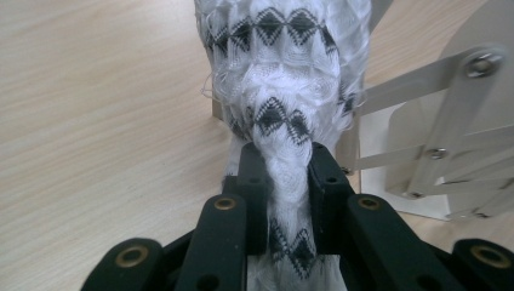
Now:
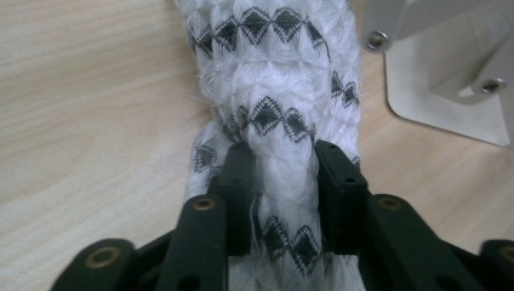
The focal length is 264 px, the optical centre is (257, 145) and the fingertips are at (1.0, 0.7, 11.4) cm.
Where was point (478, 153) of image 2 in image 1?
[427, 227]
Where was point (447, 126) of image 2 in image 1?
[405, 209]
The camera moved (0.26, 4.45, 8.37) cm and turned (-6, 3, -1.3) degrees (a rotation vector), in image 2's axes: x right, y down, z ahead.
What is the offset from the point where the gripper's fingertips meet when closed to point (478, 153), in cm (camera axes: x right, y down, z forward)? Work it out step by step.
Same point in image 1: (427, 227)
Lens distortion: small
Corrected for the turn = (427, 227) rotated by (6, -3, 1.3) degrees = (402, 199)
Parallax in x = 402 - 478 = -76 px
Pixels from centre = 402 - 257 = 145 px
Depth = (focal length · move right - pixels from centre · move ahead) / parallax = (264 · 0.26 - 145 · 8.37) / (-76) = (68.64 - 1213.65) / (-76) = -1145.01 / (-76) = 15.1 cm
Right of the camera ≈ 12.8 cm
Down from the camera ≈ 0.4 cm
From the fingertips = (right, down, depth) - fingertips = (12.8, 0.4, 15.1) - (1.0, 0.7, 11.4) = (11.8, -0.3, 3.7) cm
Would the fingertips close on that exact spot? no
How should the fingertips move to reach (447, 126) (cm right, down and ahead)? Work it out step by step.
Same point in image 1: (405, 209)
Lens distortion: small
Corrected for the turn = (405, 209) rotated by (6, -3, 1.3) degrees = (384, 182)
Parallax in x = 384 - 447 = -63 px
Pixels from centre = 384 - 257 = 127 px
Depth = (focal length · move right - pixels from centre · move ahead) / parallax = (264 · 0.26 - 127 · 8.37) / (-63) = (68.64 - 1062.99) / (-63) = -994.35 / (-63) = 15.8 cm
Right of the camera ≈ 11.6 cm
Down from the camera ≈ -1.1 cm
From the fingertips = (right, down, depth) - fingertips = (11.6, -1.1, 15.8) - (1.0, 0.7, 11.4) = (10.6, -1.8, 4.4) cm
Would the fingertips close on that exact spot? no
